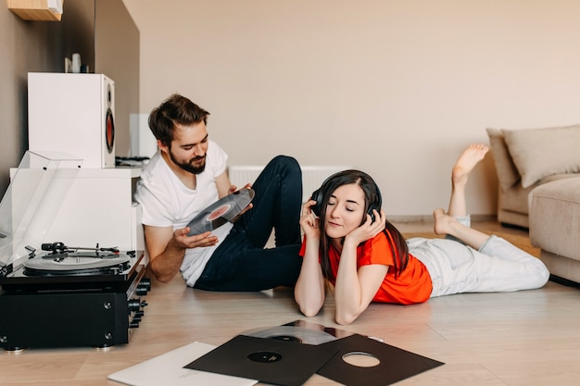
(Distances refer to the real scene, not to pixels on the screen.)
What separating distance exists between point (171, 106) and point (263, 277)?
2.29 ft

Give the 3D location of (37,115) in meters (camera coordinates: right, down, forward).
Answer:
(-0.89, -0.27, 2.06)

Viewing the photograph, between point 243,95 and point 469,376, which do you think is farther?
point 243,95

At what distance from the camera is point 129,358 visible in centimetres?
150

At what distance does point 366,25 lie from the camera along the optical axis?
4.87m

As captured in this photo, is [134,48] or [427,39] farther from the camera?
[427,39]

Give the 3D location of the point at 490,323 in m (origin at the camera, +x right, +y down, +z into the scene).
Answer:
(0.64, 0.42, 1.86)

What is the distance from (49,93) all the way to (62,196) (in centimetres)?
44

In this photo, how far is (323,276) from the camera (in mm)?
1939

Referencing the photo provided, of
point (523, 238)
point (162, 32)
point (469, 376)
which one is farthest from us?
point (162, 32)

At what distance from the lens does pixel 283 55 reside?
4.82m

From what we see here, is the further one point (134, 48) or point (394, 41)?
point (394, 41)

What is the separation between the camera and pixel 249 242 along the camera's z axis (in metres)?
2.29

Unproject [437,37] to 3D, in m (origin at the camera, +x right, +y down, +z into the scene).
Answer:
(1.26, -1.32, 4.96)

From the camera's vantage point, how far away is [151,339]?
1.66m

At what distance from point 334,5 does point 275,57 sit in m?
0.65

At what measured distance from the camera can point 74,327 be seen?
4.94 feet

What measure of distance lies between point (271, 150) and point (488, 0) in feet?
7.43

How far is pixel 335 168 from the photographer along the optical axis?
469cm

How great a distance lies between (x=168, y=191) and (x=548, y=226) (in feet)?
5.02

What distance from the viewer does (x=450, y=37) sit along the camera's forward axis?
498cm

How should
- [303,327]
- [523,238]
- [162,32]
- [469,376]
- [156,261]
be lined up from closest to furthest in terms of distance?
1. [469,376]
2. [303,327]
3. [156,261]
4. [523,238]
5. [162,32]

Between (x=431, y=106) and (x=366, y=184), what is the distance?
133 inches
